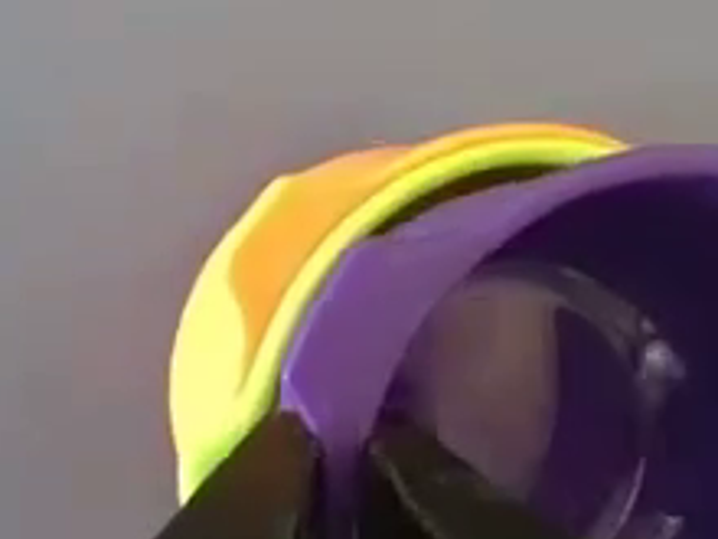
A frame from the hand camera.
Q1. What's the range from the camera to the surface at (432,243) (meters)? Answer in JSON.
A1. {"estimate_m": 0.114}

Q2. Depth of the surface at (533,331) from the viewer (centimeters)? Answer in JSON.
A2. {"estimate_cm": 15.1}

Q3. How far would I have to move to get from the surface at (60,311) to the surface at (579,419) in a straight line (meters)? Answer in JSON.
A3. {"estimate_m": 0.080}

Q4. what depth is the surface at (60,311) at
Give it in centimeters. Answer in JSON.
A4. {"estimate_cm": 16.3}

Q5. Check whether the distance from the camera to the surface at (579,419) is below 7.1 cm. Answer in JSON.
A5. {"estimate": false}

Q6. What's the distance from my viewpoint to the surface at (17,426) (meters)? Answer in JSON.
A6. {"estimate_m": 0.163}

